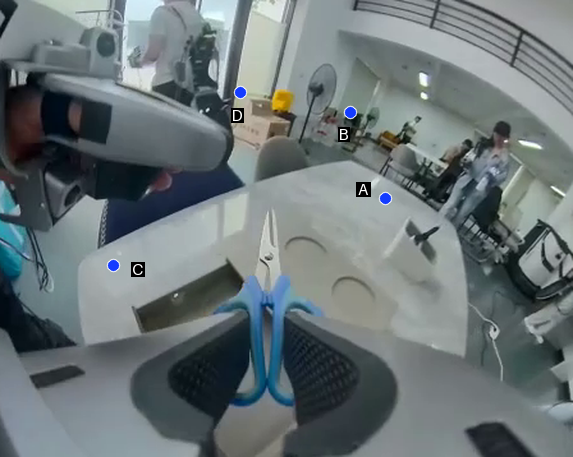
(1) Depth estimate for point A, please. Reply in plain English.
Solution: I'd estimate 725 millimeters.
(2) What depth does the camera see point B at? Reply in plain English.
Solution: Approximately 4798 millimeters.
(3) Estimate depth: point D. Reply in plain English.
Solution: About 2593 millimeters from the camera.
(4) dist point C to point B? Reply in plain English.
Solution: My estimate is 6031 millimeters.
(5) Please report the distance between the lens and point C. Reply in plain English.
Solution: Approximately 244 millimeters.
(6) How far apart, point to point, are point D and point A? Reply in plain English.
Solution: Straight line: 2988 millimeters.
